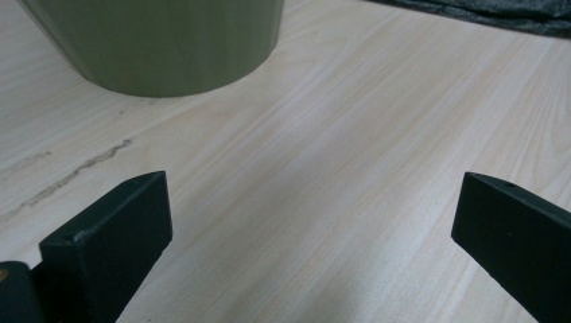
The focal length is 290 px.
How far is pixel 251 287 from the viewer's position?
0.14 m

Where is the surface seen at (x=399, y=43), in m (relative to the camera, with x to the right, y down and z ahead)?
(0.094, -0.097, 0.240)

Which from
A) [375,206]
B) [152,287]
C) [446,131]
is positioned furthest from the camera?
[446,131]

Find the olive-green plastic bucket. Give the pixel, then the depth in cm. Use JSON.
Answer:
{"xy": [162, 41], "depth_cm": 15.4}

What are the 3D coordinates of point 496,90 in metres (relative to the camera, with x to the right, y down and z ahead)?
(0.159, -0.054, 0.219)

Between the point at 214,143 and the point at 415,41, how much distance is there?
189 millimetres

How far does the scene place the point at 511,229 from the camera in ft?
0.23

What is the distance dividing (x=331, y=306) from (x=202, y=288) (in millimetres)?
60

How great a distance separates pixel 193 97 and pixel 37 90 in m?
0.10

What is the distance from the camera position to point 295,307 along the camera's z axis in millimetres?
133

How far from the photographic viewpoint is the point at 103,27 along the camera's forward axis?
144 millimetres

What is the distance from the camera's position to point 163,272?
0.448 ft

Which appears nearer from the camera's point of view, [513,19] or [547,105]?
[547,105]

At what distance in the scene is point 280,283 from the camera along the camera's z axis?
0.454 ft

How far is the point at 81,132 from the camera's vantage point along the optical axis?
17.2cm

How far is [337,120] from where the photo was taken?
19.2 centimetres

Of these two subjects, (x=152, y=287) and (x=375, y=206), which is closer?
(x=152, y=287)

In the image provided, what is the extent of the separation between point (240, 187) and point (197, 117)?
0.06m
